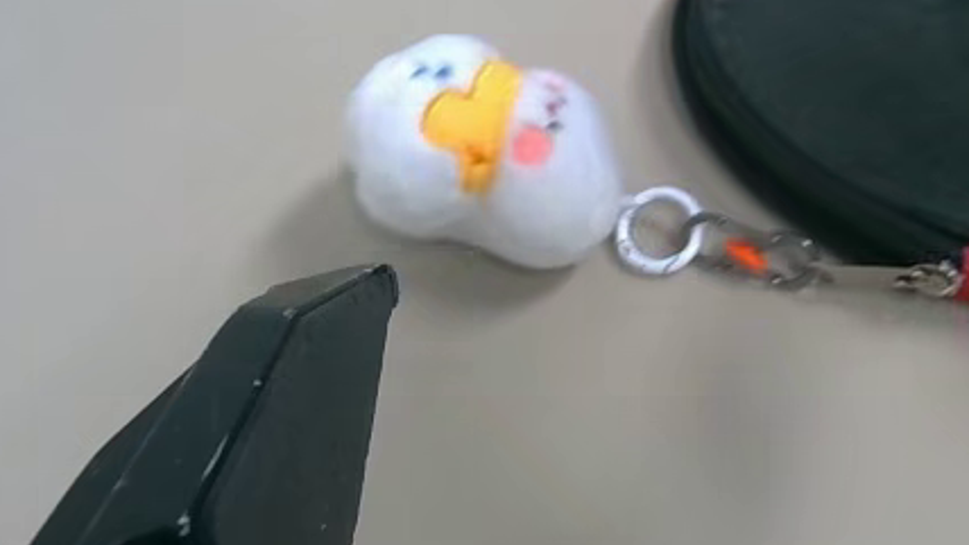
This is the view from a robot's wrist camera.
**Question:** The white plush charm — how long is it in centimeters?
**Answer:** 6.3cm

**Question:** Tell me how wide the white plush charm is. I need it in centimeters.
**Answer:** 4.0cm

